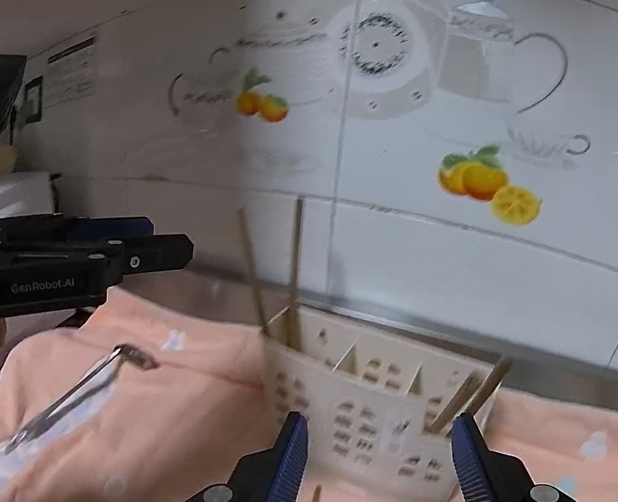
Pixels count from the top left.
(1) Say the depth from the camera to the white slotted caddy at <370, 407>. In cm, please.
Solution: I'd estimate 26.5 cm.
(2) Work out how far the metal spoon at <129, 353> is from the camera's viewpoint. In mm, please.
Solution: I'd say 444 mm.
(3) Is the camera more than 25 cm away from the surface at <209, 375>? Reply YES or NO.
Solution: YES
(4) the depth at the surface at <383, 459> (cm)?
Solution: The camera is 28.2 cm from the surface at <383, 459>.
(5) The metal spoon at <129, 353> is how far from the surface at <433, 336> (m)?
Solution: Close to 0.365 m.
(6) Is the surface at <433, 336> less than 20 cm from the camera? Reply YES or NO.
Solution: NO
